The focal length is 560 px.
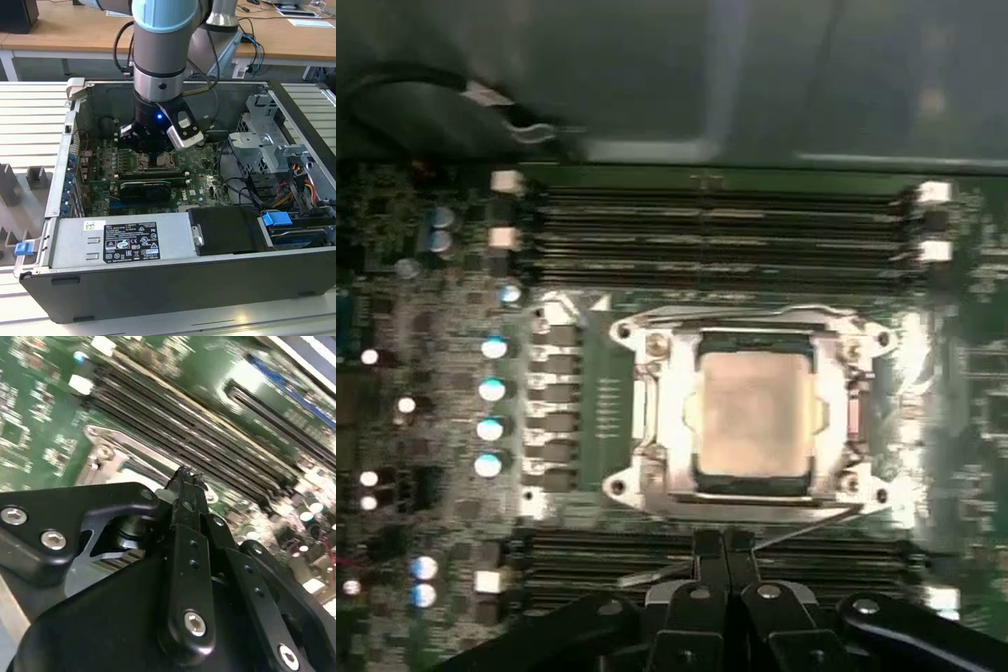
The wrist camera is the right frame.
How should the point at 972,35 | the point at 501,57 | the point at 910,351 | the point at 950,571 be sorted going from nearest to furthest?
the point at 972,35, the point at 501,57, the point at 950,571, the point at 910,351

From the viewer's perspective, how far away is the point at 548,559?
195mm

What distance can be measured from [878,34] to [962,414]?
0.432 feet

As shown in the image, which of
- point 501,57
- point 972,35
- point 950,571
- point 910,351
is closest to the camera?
point 972,35

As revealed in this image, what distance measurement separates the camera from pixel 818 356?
19.4cm

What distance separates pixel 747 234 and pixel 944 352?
0.083m

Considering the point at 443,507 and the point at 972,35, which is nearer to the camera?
the point at 972,35

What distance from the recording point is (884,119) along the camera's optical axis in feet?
0.562

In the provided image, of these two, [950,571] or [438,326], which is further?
[438,326]

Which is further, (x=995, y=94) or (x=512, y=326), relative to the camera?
(x=512, y=326)

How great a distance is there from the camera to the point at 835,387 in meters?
0.192

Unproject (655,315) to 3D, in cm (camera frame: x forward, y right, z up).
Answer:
(20.1, -0.6, 0.7)

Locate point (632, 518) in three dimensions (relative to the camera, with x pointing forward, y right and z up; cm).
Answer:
(19.7, -1.4, -6.5)

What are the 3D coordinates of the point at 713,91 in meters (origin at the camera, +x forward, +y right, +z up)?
(0.162, 0.012, 0.071)

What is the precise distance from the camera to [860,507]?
19.2 cm

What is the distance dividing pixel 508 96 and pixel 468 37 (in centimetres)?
3.0

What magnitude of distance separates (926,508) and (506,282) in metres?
0.169

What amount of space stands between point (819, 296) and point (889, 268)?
0.027 m

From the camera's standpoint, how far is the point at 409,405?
0.627 ft

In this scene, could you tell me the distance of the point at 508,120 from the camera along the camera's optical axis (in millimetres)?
183

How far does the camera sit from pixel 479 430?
19.3 cm

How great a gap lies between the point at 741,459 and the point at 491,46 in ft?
0.472

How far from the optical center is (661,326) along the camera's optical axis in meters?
0.201
